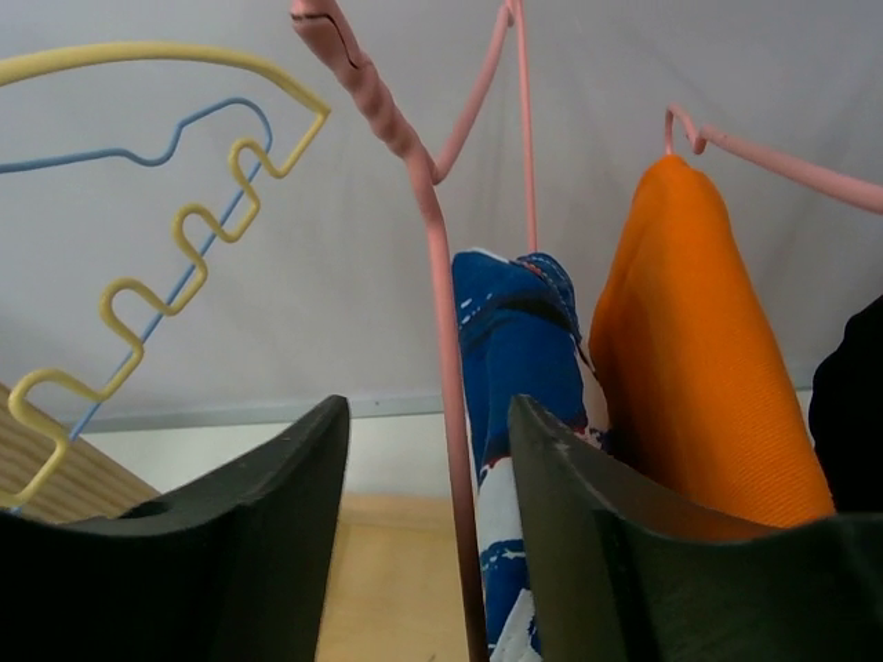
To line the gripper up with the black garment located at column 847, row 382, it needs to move twenty-one centimetres to the right.
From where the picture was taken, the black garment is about twenty-seven centimetres away.
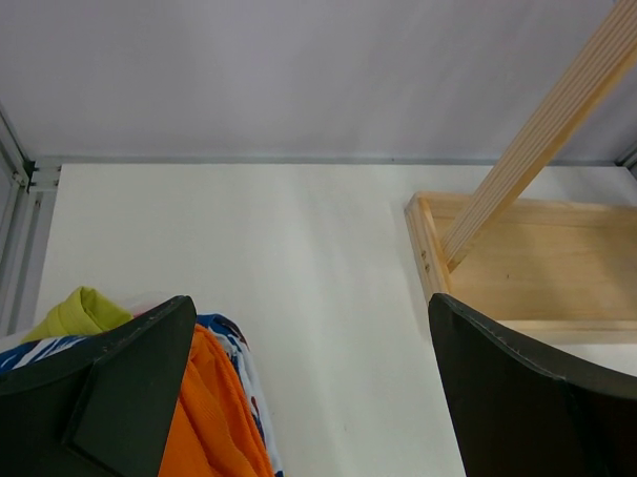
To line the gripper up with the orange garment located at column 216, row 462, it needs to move five centimetres to the left.
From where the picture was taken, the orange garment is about twenty-one centimetres away.
